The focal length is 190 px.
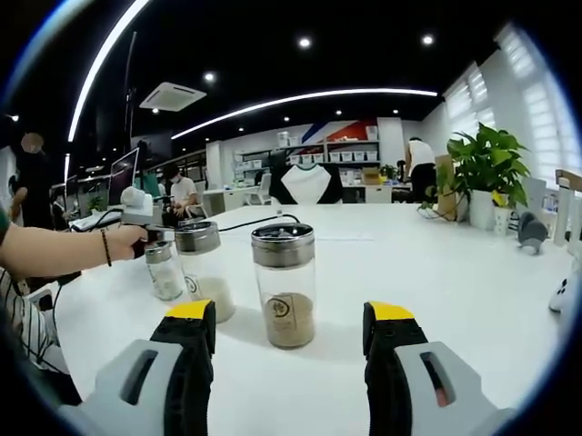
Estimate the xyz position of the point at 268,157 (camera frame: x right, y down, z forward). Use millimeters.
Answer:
(-439, -1302, 3982)

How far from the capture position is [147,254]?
0.738 ft

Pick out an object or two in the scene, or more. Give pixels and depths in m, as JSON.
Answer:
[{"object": "small shaker", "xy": [165, 270], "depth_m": 0.236}, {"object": "seasoning bottle", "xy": [285, 284], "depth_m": 0.149}, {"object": "white tabletop", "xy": [436, 272], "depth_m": 0.252}]

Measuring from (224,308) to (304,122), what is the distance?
5.554 meters

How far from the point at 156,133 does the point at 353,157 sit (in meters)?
4.285

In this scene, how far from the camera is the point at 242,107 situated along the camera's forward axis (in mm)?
3691

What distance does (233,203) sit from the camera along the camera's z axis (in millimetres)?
3546

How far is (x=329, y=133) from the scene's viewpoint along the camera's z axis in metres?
4.846

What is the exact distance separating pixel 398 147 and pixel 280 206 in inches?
178.26

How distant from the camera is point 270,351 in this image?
160 mm

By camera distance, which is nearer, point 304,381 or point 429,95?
point 304,381

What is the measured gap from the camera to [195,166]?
5552 mm

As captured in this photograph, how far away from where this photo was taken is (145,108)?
2467 millimetres

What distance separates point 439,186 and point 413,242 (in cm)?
37.0

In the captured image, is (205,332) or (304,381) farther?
(304,381)

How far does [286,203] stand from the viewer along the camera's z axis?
119.9 centimetres

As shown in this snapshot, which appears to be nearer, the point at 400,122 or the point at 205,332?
the point at 205,332

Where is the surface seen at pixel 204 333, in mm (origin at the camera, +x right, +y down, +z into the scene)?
(-42, 57, 75)
